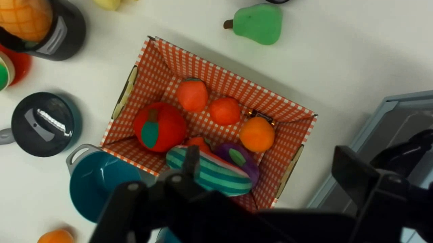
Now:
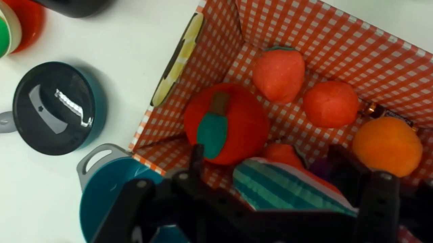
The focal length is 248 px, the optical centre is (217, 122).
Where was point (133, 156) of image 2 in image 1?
[103, 149]
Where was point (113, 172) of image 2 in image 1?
[90, 163]
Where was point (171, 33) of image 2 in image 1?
[125, 69]
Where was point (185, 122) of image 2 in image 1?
[134, 128]
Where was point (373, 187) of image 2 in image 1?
on the gripper
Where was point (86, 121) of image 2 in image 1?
[68, 133]
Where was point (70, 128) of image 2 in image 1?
[56, 138]
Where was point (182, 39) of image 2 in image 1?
[128, 80]
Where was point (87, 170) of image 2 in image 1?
[73, 161]
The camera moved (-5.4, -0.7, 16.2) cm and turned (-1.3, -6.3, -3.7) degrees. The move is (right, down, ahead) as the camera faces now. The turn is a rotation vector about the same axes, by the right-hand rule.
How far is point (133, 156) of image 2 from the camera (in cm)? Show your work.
Same point in image 1: (103, 149)
Lens distortion: small
Without the rotation = (103, 149) rotated by (1.3, 6.3, 3.7) degrees = (133, 136)
Disparity in y = 136 − 156 = -20 px
Pixels from centre = 136 − 122 = 14 px
Depth = (focal length × move down − pixels from centre × move ahead) ÷ disparity = (248 × (-0.7) − 14 × 16.2) ÷ (-20) = (-173.6 − 226.8) ÷ (-20) = -400.4 ÷ (-20) = 20.0 cm
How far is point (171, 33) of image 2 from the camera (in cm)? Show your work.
Same point in image 1: (125, 69)
Lens distortion: small
Without the rotation = (125, 69) rotated by (1.3, 6.3, 3.7) degrees = (158, 60)
Disparity in y = 60 − 33 = 27 px
Pixels from centre = 60 − 122 = -62 px
Depth = (focal length × move down − pixels from centre × move ahead) ÷ disparity = (248 × (-0.7) − (-62) × 16.2) ÷ 27 = (-173.6 − (-1004.4)) ÷ 27 = 830.8 ÷ 27 = 30.8 cm
